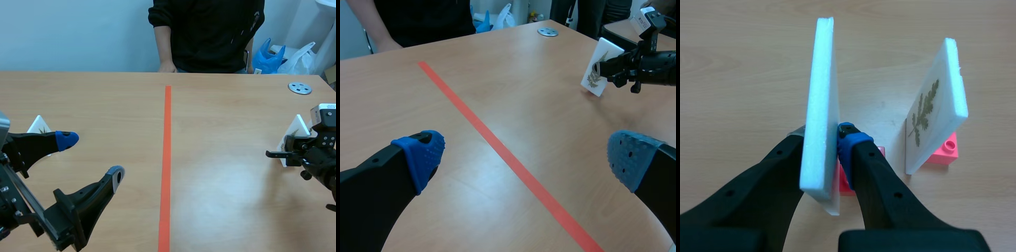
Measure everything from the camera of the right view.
Input: What's the range from the camera to point (795, 30)? Use millimetres.
Output: roughly 274 millimeters
Input: I'd like to know the distance between point (710, 74) and the pink brick seen at (944, 152). Use millimetres.
Output: roughly 261 millimeters
Input: Estimate the distance from the camera to the pink brick seen at (944, 152). Use millimetres.
Output: roughly 164 millimeters
Input: Depth order question: does point (975, 97) come after the compound leaf seen at (922, 113) going away from the camera? True or false?
Output: true
Input: depth check: point (761, 117) beyond point (934, 121)? True or false?
Output: true
Input: Say the depth of point (994, 102). Use millimetres.
Output: roughly 219 millimeters
Input: Tell me which of point (717, 154) and point (710, 74) sits nearer to the lens.
Output: point (717, 154)
